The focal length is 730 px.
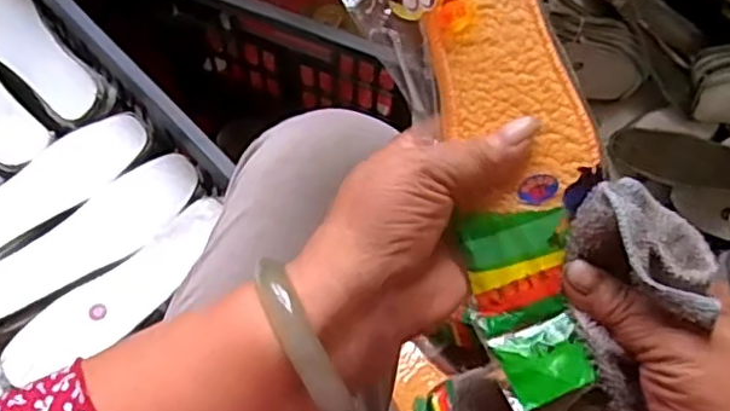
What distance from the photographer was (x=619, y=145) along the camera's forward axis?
0.882m

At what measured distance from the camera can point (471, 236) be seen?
0.319m

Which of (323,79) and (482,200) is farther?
(323,79)

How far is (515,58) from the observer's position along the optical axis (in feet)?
1.078

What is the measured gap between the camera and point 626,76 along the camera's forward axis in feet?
2.977

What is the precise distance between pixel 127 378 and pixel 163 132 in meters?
0.448

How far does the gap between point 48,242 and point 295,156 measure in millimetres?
336

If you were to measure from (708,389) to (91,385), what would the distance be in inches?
9.46

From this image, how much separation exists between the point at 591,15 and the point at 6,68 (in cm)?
64.4

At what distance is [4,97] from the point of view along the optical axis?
72.8 cm

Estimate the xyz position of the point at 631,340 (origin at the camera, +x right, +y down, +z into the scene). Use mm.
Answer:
(109, 55, 300)

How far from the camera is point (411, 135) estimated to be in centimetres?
33.8

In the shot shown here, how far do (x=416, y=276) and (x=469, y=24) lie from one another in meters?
0.116

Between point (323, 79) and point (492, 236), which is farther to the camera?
point (323, 79)

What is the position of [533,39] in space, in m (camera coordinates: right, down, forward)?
(0.076, -0.075, 0.329)

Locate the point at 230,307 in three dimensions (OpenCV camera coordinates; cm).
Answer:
(-5.5, 4.1, 29.2)

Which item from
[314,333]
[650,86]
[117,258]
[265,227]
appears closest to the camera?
[314,333]

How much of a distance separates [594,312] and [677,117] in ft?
2.256

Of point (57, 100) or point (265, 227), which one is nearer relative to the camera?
point (265, 227)

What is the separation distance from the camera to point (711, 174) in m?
0.876

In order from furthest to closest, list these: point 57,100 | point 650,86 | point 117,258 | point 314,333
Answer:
point 650,86 → point 57,100 → point 117,258 → point 314,333

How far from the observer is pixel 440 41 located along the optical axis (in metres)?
0.332

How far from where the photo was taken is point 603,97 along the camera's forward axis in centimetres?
90.8
